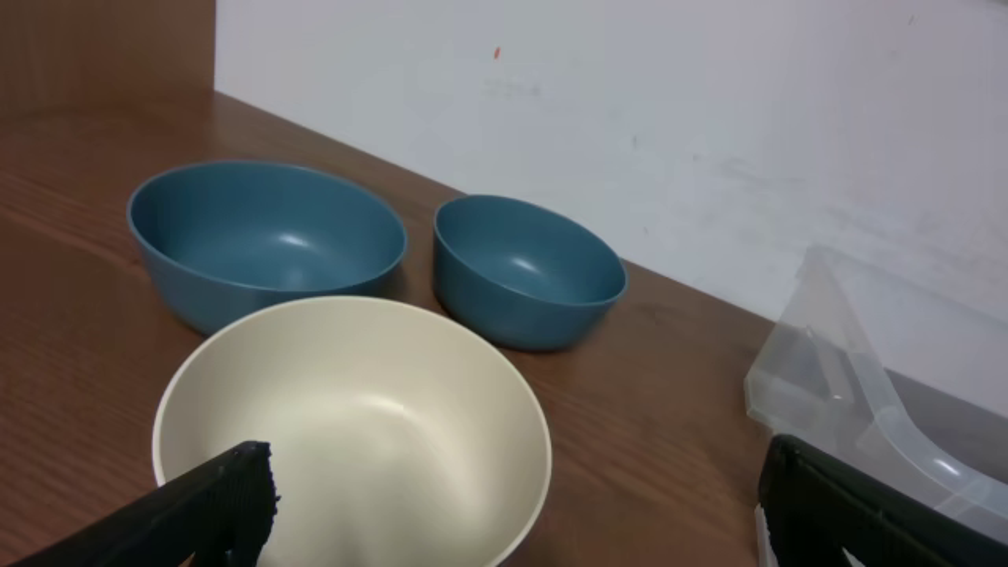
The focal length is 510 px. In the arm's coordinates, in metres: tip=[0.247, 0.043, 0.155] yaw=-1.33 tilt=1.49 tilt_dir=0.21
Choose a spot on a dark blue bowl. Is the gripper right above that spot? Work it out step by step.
Dark blue bowl: pixel (263, 235)
Where the gripper would land: below the picture
Gap right in the picture ~ -0.151 m
Gap up in the picture ~ 0.300 m
Picture right, in the arm's axes = (cos(yaw), sin(yaw)) = (cos(-1.33), sin(-1.33)) = (0.238, -0.971)
Picture up, in the arm's axes = (-sin(yaw), cos(yaw)) = (0.971, 0.238)
Move = gap right * picture right + gap up * picture up = -0.151 * (0.238, -0.971) + 0.300 * (0.971, 0.238) = (0.255, 0.218) m
New position = tip + move = (0.247, 0.043) + (0.255, 0.218) = (0.502, 0.261) m
Length of the move = sqrt(0.255**2 + 0.218**2) = 0.335 m
Lined up (within 0.02 m)? 0.335 >= 0.02, so no
